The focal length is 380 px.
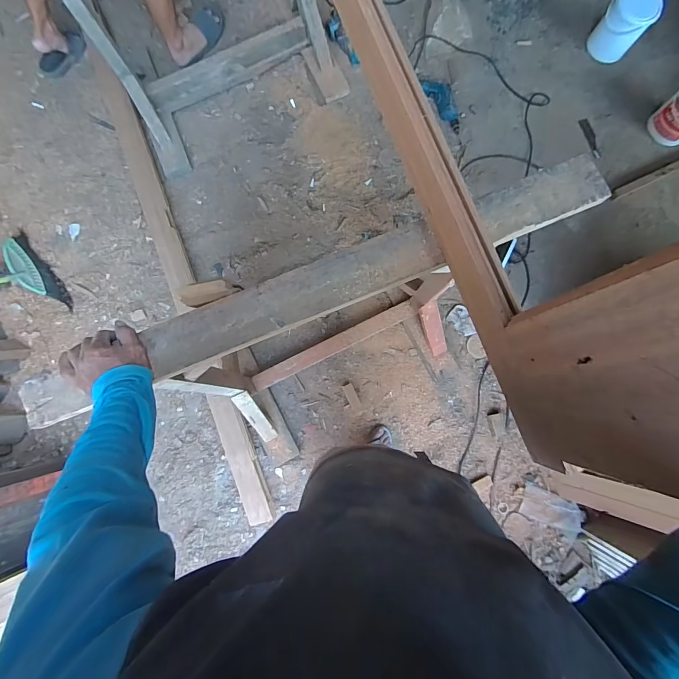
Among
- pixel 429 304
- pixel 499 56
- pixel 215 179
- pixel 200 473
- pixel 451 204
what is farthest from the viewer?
pixel 499 56

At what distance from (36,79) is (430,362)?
2.159 metres

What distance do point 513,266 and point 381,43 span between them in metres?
1.220

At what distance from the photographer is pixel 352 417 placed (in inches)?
56.73

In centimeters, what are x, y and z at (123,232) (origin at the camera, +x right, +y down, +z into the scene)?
(-90.0, -44.8, 157.1)

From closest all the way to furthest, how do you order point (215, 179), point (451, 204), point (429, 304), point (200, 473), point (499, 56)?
1. point (451, 204)
2. point (429, 304)
3. point (200, 473)
4. point (215, 179)
5. point (499, 56)

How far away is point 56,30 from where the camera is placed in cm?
156.8

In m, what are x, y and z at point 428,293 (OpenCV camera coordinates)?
(0.300, -0.153, 1.269)

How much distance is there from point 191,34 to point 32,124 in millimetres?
822

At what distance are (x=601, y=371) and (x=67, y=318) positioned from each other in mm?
1775

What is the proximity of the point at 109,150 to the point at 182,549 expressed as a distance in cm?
164.4

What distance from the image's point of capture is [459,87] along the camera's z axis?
168.3 cm

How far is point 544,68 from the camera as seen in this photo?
5.750 feet

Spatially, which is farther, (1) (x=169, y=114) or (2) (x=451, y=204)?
(1) (x=169, y=114)

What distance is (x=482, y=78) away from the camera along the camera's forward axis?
67.34 inches

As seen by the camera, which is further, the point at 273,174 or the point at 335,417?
the point at 273,174

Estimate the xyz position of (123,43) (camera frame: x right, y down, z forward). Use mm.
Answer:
(-949, -1300, 1656)

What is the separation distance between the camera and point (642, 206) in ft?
5.517

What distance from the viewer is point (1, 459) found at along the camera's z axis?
1.457m

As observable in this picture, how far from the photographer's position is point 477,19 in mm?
1758

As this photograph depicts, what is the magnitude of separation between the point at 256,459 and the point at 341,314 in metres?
0.633

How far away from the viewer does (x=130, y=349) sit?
58.1 centimetres
